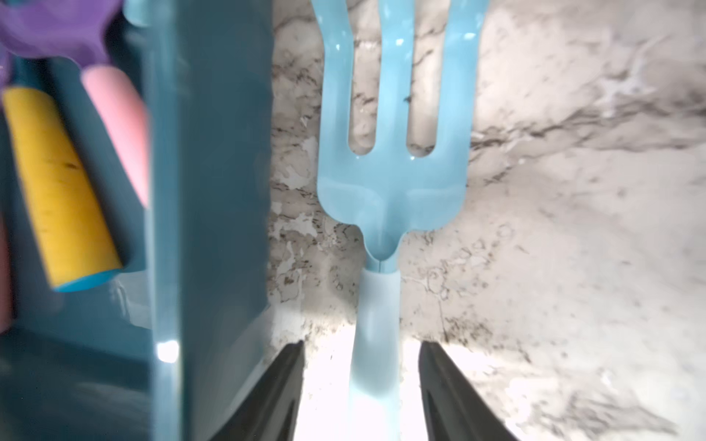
(1) I need to point straight at the blue rake near [393, 190]. How much left/right, how much up/down in inches?
Solution: 0.6 inches to the right / 2.0 inches up
(2) What distance along the pointing axis separates the jaws from the blue rake near [393, 190] in inches?
Solution: about 1.5 inches
